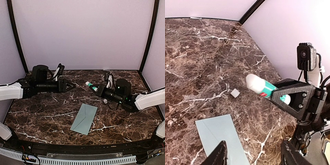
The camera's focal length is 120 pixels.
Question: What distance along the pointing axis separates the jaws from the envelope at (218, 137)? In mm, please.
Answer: 135

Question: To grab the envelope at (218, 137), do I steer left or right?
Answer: left

